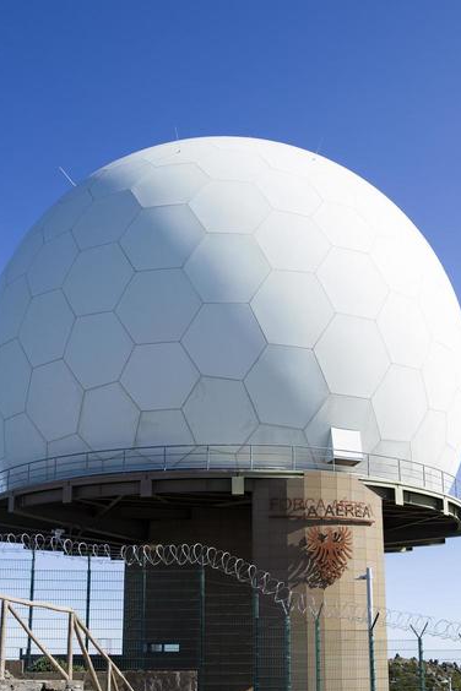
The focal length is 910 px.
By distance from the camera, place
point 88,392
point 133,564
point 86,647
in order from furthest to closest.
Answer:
1. point 88,392
2. point 133,564
3. point 86,647

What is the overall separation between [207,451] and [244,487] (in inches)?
48.9

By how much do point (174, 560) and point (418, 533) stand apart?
11.9m

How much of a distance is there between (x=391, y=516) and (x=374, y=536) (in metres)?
3.87

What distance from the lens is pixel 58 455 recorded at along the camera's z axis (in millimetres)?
23133

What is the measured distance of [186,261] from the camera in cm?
2242

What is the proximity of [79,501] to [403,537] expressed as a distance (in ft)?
35.2

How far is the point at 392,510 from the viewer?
2380 cm

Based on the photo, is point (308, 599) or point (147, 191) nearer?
point (308, 599)

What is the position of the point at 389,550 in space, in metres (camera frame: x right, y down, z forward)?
(5.24, 6.78, 29.51)

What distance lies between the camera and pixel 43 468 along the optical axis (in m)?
23.4

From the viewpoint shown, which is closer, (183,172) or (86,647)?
(86,647)

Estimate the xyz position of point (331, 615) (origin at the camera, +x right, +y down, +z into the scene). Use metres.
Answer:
(2.24, 5.99, 19.72)

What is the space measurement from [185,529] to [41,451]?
4.32 metres

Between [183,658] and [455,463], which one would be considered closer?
[183,658]

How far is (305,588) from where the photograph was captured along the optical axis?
2004 cm

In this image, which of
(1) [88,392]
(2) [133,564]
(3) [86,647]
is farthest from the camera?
(1) [88,392]

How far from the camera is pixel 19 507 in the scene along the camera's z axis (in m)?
23.5

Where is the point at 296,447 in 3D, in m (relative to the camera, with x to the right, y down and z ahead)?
(1.56, 2.45, 21.59)

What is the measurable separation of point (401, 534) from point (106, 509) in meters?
9.62

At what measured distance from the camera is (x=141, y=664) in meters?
17.5

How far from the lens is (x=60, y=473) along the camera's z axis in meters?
22.8

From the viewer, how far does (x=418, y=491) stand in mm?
23079
